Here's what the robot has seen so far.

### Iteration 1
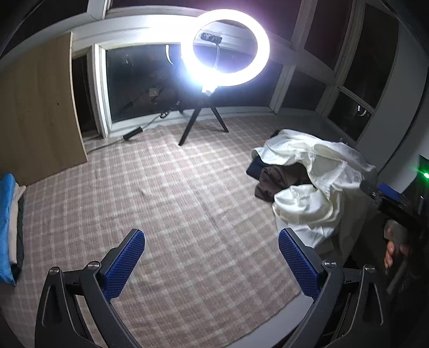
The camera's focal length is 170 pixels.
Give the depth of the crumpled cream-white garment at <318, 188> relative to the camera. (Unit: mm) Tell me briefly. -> Depth: 333 millimeters.
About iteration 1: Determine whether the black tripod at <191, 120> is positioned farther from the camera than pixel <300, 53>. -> No.
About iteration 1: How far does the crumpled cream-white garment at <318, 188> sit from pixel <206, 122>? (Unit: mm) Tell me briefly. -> Looks like 478 millimeters.

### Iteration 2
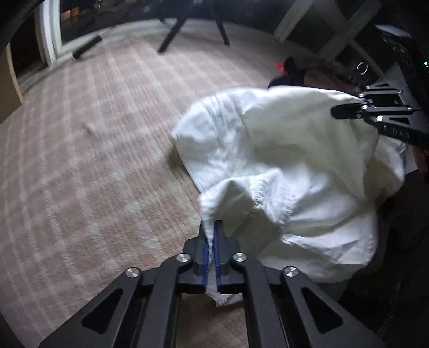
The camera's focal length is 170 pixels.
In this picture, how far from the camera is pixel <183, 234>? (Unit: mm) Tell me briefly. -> 158 millimeters or so.
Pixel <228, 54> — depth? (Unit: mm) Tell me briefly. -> Its depth is about 305 millimeters.
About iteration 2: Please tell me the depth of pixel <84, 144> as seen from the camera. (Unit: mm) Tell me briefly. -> 152 millimeters, roughly.
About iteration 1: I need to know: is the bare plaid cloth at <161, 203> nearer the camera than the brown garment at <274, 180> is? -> Yes.
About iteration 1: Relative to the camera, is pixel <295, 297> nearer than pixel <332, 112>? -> Yes.
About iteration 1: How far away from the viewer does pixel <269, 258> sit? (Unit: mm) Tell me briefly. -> Close to 317 millimeters.
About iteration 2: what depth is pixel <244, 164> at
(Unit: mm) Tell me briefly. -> Roughly 176 millimeters.
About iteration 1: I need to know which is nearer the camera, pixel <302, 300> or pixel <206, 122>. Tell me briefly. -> Closer: pixel <302, 300>
